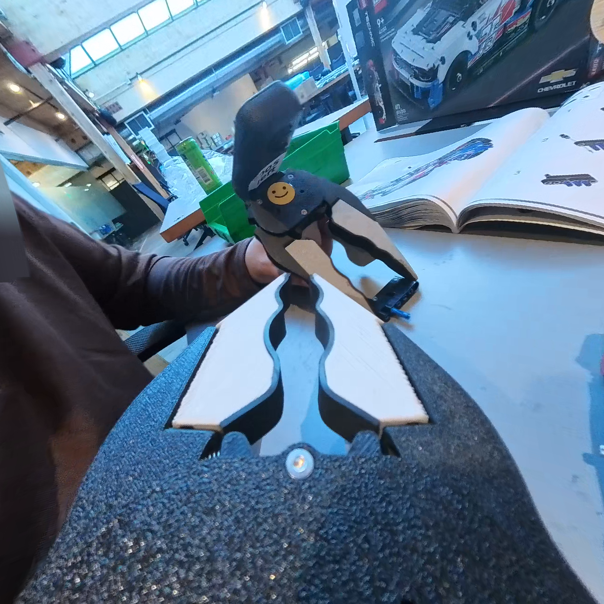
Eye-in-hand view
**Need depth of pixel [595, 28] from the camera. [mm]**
about 265 mm

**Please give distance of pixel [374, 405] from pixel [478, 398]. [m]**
about 0.117 m

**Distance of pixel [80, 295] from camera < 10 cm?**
no

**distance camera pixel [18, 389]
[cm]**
about 18.6 cm

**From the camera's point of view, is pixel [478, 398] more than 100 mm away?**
yes

